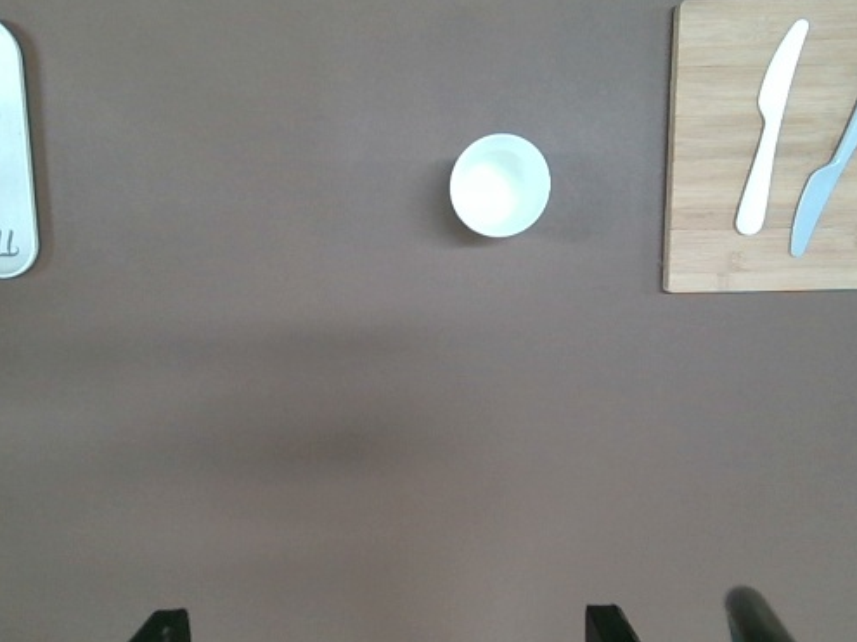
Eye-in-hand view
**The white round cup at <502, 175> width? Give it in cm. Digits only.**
7.7

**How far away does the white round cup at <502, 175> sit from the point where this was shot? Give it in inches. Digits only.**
21.3

